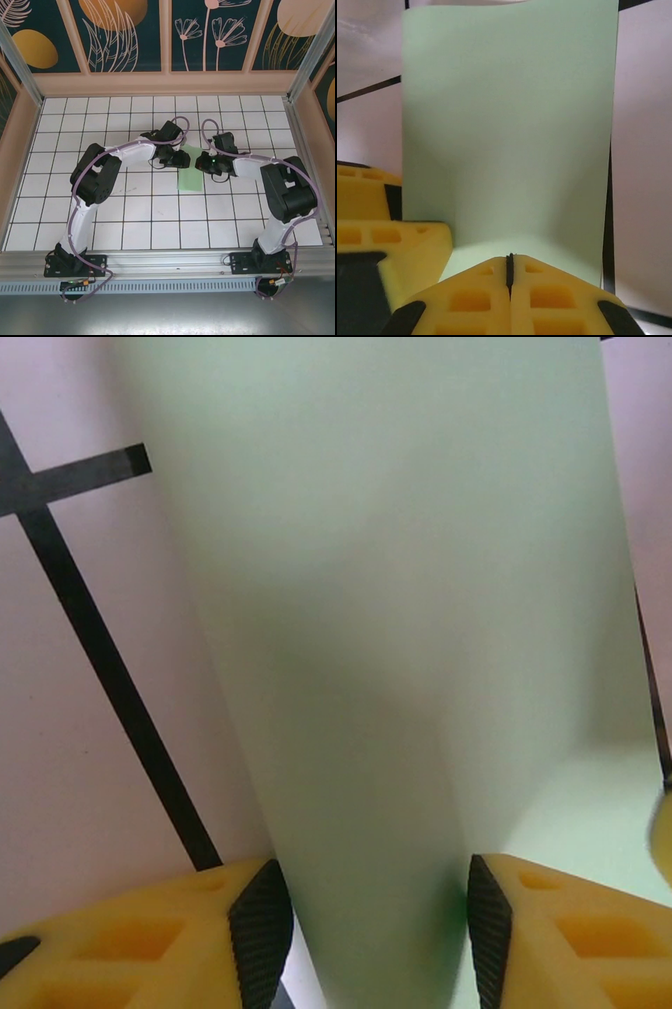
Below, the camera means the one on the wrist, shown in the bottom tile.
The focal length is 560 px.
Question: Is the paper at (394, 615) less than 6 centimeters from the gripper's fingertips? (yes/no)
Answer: Yes

